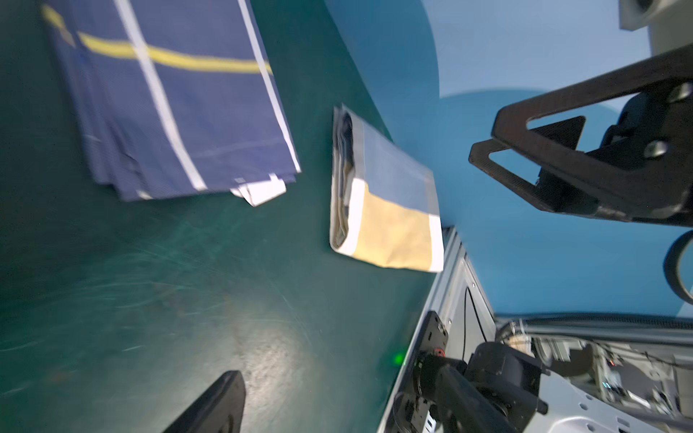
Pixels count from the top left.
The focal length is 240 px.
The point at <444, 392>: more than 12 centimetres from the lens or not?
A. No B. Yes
A
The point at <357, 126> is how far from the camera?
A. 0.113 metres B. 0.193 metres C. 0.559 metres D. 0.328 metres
D
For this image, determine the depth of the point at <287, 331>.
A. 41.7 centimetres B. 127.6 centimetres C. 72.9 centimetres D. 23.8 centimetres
D
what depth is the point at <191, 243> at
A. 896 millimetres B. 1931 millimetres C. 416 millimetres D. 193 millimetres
D
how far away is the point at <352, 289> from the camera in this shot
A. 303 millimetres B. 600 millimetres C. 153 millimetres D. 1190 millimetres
A
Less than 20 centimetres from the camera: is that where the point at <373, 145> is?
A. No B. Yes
A
